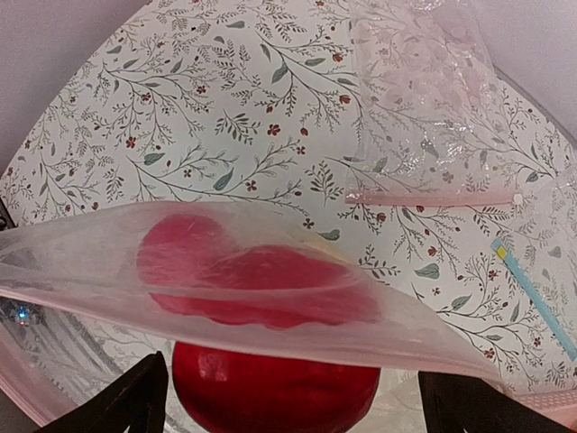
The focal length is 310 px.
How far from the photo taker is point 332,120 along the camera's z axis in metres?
0.385

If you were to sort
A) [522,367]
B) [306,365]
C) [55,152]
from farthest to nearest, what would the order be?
1. [55,152]
2. [522,367]
3. [306,365]

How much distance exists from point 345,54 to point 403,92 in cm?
10.1

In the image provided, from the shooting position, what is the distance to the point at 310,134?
1.253ft

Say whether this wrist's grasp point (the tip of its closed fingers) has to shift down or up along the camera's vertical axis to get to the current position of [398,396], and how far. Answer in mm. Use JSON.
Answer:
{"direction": "down", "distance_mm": 169}

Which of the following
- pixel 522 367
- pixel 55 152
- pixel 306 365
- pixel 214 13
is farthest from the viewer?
pixel 214 13

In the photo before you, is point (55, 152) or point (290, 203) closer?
point (290, 203)

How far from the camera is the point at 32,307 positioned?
1.153ft

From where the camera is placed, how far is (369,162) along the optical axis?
1.219ft

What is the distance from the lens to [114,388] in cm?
6.7

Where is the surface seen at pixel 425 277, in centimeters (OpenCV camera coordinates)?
(16.3, 7.6, 34.2)

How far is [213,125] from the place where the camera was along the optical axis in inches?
15.39

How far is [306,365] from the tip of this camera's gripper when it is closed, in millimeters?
13

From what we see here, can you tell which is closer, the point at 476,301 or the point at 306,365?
the point at 306,365

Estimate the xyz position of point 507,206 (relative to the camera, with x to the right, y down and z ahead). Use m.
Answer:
(0.301, -0.012, 0.353)

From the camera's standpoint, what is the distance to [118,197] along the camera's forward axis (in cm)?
37.9

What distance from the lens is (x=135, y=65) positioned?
42.2 cm

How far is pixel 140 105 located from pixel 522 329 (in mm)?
640

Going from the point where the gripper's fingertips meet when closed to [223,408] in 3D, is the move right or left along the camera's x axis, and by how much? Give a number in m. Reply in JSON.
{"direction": "left", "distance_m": 0.021}

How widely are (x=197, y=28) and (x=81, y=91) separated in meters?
0.230

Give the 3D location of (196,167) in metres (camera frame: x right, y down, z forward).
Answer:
(-0.120, -0.061, 0.381)

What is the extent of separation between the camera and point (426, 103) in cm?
38.5

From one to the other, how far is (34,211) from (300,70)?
0.475 meters

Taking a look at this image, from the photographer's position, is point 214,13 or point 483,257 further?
point 214,13

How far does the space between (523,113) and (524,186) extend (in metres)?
0.129

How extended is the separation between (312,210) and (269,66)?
219mm

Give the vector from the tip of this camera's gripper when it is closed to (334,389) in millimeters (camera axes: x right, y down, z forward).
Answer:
(12, 0, -12)
